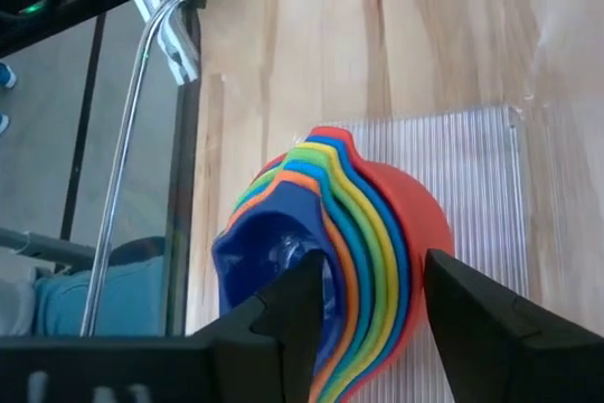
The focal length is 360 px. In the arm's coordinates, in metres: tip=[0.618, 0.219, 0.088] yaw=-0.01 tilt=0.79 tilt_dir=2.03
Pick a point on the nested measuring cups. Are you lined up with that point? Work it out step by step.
Nested measuring cups: at (337, 246)
Where the gripper would land if it went straight down: (376, 266)
Error right in the picture ≈ -0.007 m
Error up in the picture ≈ 0.003 m
Picture right, in the arm's axes = (cos(yaw), sin(yaw)) = (cos(-0.01), sin(-0.01)) = (1.000, -0.010)
Picture up, in the arm's axes = (-sin(yaw), cos(yaw)) = (0.010, 1.000)
Move = error right * picture right + error up * picture up = -0.007 * (1.000, -0.010) + 0.003 * (0.010, 1.000) = (-0.007, 0.003) m
Target = tip + move = (0.618, 0.219) + (-0.007, 0.003) = (0.611, 0.222) m
Length of the move = sqrt((-0.007)^2 + 0.003^2) = 0.008 m
Lined up (within 0.02 m)? 0.008 < 0.02, so yes
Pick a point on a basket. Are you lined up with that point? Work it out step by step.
Basket: at (483, 146)
Where the gripper would land if it went straight down: (376, 266)
Error right in the picture ≈ 0.033 m
Error up in the picture ≈ 0.068 m
Picture right, in the arm's axes = (cos(yaw), sin(yaw)) = (cos(-0.01), sin(-0.01)) = (1.000, -0.010)
Picture up, in the arm's axes = (-sin(yaw), cos(yaw)) = (0.010, 1.000)
Move = error right * picture right + error up * picture up = 0.033 * (1.000, -0.010) + 0.068 * (0.010, 1.000) = (0.034, 0.068) m
Target = tip + move = (0.618, 0.219) + (0.034, 0.068) = (0.652, 0.287) m
Length of the move = sqrt(0.034^2 + 0.068^2) = 0.076 m
Lined up (within 0.02 m)? 0.076 >= 0.02, so no
